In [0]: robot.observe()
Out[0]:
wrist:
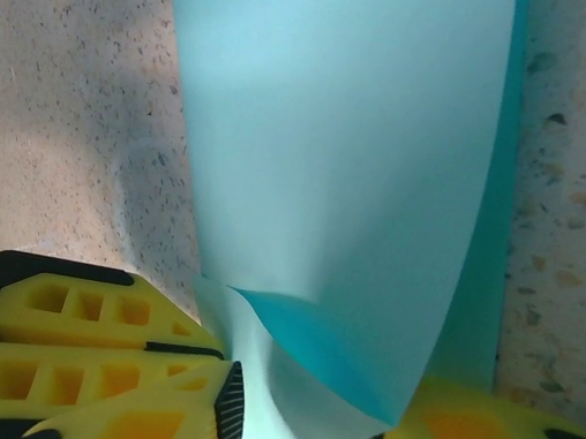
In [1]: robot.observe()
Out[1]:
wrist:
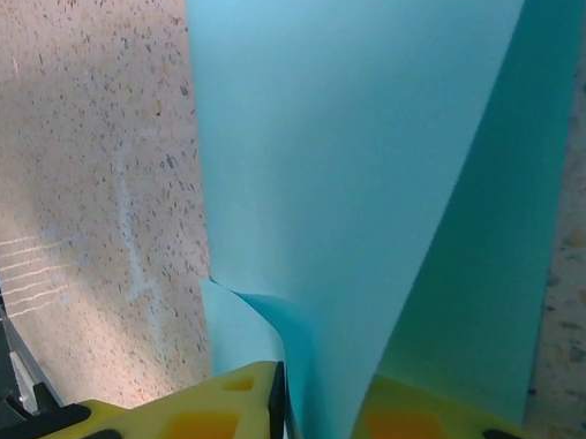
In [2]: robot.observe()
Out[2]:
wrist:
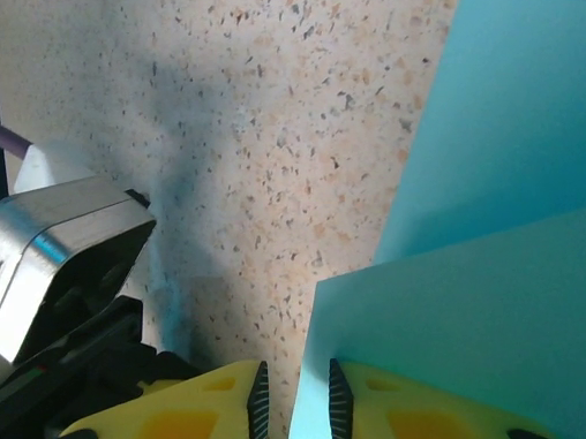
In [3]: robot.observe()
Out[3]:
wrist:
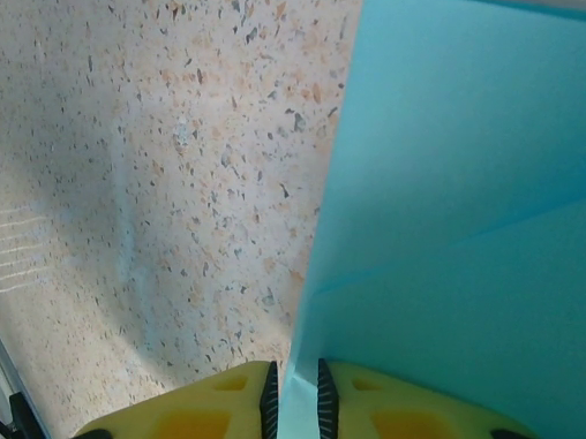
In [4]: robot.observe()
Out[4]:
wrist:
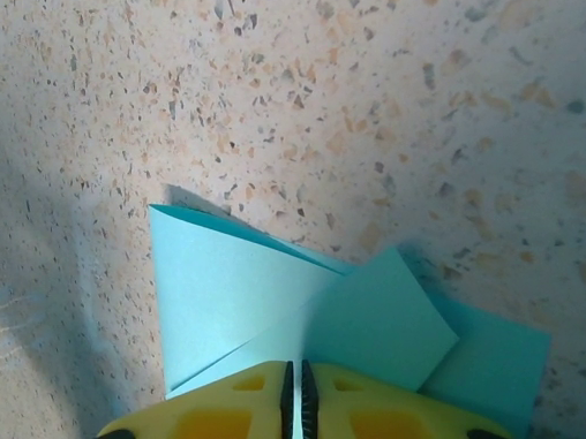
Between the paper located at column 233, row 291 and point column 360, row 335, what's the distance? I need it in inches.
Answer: 1.3 inches
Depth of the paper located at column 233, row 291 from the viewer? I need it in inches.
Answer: 4.1 inches
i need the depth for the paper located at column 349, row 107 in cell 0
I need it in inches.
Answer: 3.4 inches
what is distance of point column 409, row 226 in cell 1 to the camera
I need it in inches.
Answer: 3.2 inches
